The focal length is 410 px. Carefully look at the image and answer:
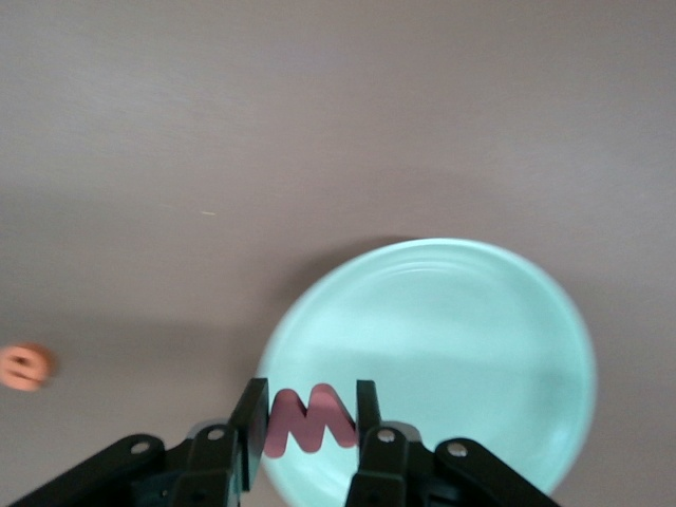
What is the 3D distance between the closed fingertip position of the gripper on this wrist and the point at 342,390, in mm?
92

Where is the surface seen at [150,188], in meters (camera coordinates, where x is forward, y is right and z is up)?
(0.230, -0.108, 0.038)

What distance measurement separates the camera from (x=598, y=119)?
246 mm

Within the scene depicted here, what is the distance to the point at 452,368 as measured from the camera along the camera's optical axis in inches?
10.08

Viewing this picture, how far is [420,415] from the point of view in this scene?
0.852 ft

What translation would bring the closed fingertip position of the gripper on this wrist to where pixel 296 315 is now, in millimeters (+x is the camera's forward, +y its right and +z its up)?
(57, -13, 27)

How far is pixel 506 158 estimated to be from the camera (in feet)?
0.80

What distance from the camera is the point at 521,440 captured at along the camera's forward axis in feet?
0.86

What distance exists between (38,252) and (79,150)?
0.06 metres

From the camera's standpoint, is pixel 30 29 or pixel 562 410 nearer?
pixel 30 29

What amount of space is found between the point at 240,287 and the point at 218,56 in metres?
0.13

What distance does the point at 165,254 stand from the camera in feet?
0.78

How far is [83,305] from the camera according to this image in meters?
0.24

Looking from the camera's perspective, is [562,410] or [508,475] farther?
[562,410]

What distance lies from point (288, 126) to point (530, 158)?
0.15 meters

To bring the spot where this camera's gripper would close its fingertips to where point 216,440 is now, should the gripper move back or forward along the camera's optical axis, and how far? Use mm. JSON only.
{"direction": "back", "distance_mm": 50}

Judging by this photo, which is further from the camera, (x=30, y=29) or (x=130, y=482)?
(x=30, y=29)

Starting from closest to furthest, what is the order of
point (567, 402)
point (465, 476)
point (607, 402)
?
point (465, 476) < point (567, 402) < point (607, 402)

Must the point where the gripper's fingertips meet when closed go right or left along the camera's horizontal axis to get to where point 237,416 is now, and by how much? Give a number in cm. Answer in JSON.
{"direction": "left", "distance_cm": 2.2}

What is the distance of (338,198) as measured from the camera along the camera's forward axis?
0.24 meters

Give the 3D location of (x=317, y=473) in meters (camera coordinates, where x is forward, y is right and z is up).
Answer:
(0.255, -0.015, -0.137)

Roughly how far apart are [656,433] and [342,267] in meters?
0.26

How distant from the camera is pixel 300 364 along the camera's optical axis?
0.793 ft

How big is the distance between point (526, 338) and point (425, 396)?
0.07m

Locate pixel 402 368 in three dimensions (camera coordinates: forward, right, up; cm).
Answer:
(25.3, 3.9, -7.0)

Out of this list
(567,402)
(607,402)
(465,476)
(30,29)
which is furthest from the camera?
(607,402)

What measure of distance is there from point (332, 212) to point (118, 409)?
17.8 cm
